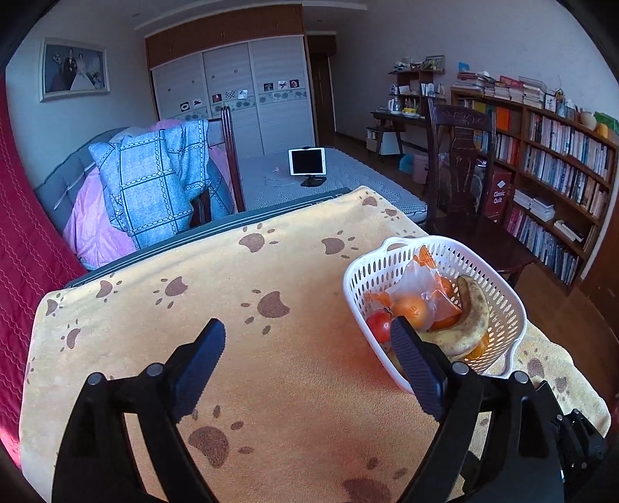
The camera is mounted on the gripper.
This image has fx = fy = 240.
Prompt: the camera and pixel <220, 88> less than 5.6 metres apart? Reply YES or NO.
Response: YES

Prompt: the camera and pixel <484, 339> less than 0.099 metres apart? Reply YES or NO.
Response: NO

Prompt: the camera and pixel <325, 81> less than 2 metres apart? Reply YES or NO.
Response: NO

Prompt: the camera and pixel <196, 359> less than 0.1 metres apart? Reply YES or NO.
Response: YES

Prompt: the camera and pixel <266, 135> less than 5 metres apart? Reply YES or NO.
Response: YES

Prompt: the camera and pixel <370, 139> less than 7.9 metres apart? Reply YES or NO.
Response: YES

